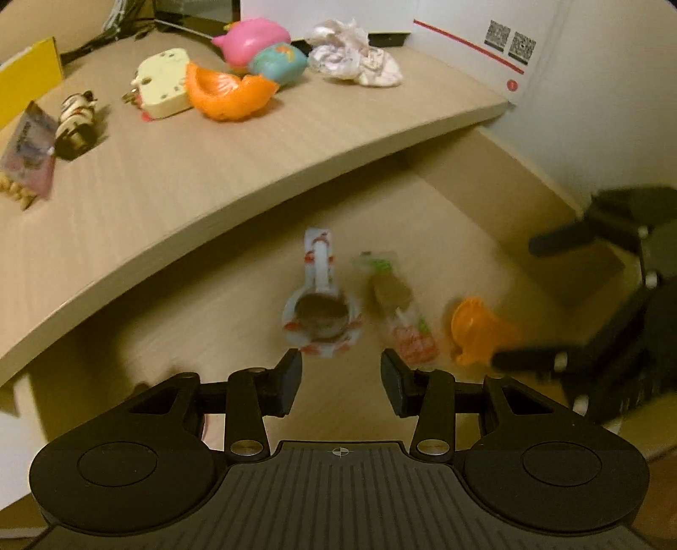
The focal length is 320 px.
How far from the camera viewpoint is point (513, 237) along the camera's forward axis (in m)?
0.278

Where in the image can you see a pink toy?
(253, 40)

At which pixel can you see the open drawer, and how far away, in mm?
[486,203], 285 mm

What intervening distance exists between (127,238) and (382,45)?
1.024 ft

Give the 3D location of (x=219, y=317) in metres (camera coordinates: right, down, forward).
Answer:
(-0.091, 0.036, 0.226)

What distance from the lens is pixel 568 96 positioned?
19.5 cm

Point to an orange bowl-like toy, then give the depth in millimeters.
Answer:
(228, 93), 146 millimeters

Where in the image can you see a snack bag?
(28, 156)

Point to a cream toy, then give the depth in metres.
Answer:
[163,83], 0.155 metres

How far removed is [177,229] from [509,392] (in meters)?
0.136

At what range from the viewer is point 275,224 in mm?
276

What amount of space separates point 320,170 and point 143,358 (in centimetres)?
18.7

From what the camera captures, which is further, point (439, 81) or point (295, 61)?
point (439, 81)

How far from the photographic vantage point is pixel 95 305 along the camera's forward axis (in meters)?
0.107

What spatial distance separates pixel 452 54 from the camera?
10.32 inches

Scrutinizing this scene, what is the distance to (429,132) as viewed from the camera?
198mm

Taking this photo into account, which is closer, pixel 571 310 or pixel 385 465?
pixel 385 465

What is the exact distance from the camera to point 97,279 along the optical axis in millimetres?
104

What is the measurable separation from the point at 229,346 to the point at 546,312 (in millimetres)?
286

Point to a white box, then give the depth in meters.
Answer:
(486,33), 0.218 meters

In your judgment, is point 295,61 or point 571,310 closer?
point 295,61

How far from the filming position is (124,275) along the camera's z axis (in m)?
0.111

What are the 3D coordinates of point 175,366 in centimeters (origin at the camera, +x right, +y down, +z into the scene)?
(-11.9, 7.0, 20.2)
